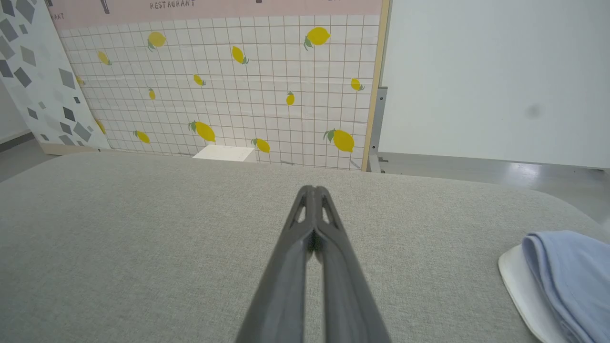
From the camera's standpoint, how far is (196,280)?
235mm

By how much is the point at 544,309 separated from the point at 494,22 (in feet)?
3.125

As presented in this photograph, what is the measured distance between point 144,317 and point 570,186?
1531 millimetres

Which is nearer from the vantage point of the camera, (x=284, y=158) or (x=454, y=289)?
(x=454, y=289)

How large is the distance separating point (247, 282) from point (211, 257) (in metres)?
0.056

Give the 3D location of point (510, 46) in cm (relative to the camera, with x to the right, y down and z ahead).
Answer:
(72.6, -43.9, 80.0)

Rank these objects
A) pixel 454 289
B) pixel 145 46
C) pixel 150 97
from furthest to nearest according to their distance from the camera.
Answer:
pixel 150 97 → pixel 145 46 → pixel 454 289

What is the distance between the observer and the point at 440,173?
111.4cm

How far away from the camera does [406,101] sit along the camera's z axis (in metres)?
0.966

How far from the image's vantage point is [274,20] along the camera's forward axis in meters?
0.753

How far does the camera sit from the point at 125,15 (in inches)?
32.39

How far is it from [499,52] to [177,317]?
115.7cm

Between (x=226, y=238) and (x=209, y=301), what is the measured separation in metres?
0.077

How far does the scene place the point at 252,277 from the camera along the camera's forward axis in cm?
23.6

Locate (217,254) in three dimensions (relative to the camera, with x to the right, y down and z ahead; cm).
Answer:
(-9.9, 9.4, 26.3)

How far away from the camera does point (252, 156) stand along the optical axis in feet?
3.305

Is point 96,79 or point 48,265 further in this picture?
point 96,79

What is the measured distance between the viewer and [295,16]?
737 millimetres

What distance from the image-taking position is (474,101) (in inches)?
35.95

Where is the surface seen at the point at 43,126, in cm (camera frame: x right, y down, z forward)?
(-144.5, -24.1, 121.9)

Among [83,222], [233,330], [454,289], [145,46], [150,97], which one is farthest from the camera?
[150,97]

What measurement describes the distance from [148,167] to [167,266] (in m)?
0.277

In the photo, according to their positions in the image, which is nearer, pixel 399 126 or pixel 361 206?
pixel 361 206
